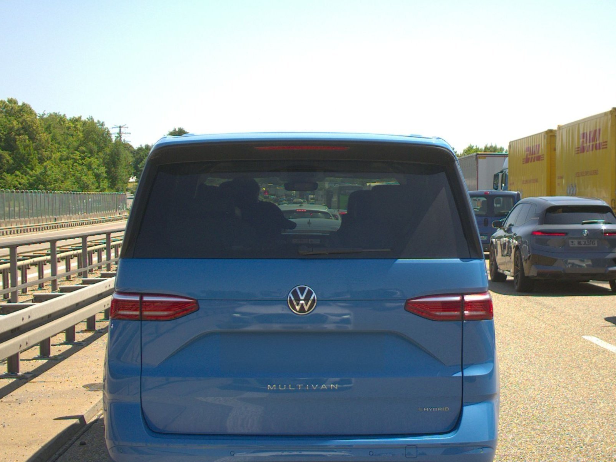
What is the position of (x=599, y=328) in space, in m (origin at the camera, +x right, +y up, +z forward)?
(3.68, -1.22, 16.60)

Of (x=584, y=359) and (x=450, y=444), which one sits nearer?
(x=450, y=444)

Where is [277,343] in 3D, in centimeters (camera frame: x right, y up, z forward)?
(-14, -50, 588)

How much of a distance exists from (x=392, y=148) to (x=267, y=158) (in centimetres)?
56

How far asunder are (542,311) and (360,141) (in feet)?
44.2

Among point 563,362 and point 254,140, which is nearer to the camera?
point 254,140

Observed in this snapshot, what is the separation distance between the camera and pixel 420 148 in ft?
19.5

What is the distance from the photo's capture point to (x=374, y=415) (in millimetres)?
5833

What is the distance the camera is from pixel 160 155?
5.97 m

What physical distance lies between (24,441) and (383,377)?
3.21 metres

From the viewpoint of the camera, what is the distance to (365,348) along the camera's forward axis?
225 inches

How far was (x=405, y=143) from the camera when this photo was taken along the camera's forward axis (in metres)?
6.44

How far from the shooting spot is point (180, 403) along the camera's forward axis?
19.2ft

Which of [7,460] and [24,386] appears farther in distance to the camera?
[24,386]

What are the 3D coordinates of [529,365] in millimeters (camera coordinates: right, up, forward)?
(2153, -1300, 12830)

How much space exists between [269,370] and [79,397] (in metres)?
4.44

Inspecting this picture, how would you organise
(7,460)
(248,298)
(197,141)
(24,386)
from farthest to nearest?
1. (24,386)
2. (7,460)
3. (197,141)
4. (248,298)

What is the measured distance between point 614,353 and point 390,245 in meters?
8.37

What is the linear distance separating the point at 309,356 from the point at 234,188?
82cm

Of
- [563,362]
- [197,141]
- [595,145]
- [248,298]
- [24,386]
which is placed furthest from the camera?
[595,145]

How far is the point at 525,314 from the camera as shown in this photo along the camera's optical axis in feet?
60.5

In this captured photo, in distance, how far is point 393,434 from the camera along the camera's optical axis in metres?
5.84

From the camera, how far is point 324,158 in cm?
591
